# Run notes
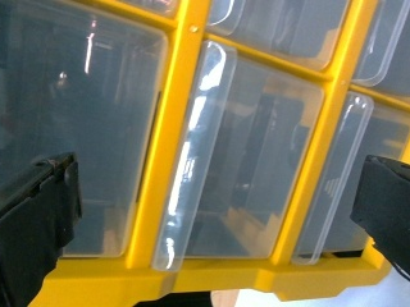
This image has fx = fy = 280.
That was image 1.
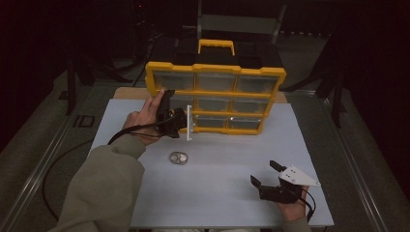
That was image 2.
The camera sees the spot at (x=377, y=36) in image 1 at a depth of 162 mm.
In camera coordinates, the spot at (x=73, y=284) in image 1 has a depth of 125 mm.
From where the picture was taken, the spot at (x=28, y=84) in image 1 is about 109 mm away.
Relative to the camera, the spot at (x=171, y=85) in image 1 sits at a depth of 125 mm.
